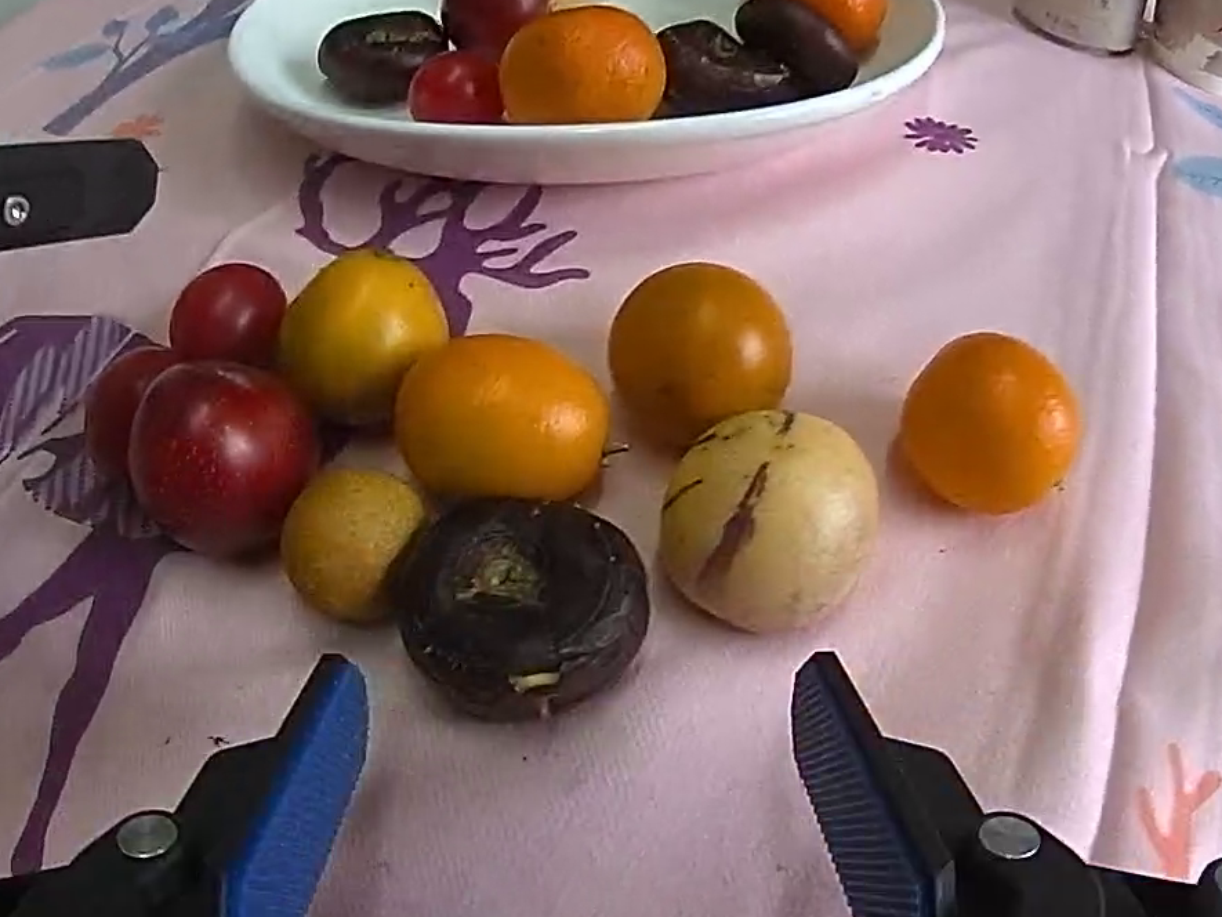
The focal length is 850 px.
- Does nudging the dark brown fruit at x=524, y=608 toward the right edge of the picture mean closing in on the red plum sideways?
- no
- Would it be wrong to say the red plum is in the left half of the picture?
- no
- If the pale striped melon and the dark brown fruit at x=524, y=608 swapped places, would the pale striped melon end up farther left in the picture?
- yes
